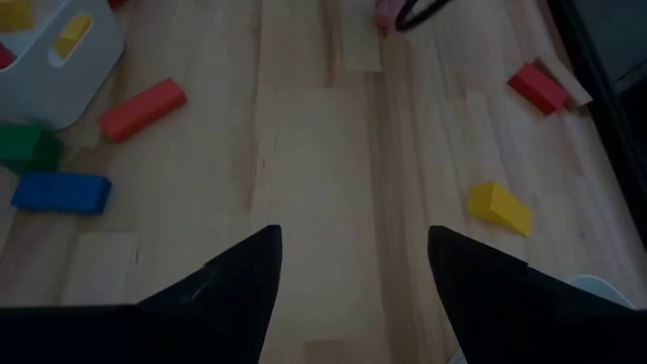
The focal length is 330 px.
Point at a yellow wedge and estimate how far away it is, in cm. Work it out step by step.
Pixel: (498, 206)
Edges: (468, 193), (531, 216)
Size in pixels = sqrt((531 - 468)^2 + (216 - 193)^2) = 67 px
Physical size: about 6.4 cm
Depth = focal length * physical size / size in pixels = 330 * 6.4 / 67 = 31.5 cm
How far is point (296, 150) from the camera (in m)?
0.316
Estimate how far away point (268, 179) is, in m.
0.301
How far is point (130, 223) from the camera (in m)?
0.270
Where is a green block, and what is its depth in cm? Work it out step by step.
Pixel: (26, 147)
Edges: (31, 126), (31, 171)
Size in pixels = 171 - 126 = 45 px
Physical size: about 3.6 cm
Depth = focal length * physical size / size in pixels = 330 * 3.6 / 45 = 26.4 cm
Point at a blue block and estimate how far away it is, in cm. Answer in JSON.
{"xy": [61, 192], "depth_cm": 25.8}
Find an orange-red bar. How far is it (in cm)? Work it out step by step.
Pixel: (143, 108)
Edges: (102, 133), (182, 89)
Size in pixels = sqrt((182 - 102)^2 + (133 - 89)^2) = 91 px
Physical size: about 7.8 cm
Depth = focal length * physical size / size in pixels = 330 * 7.8 / 91 = 28.3 cm
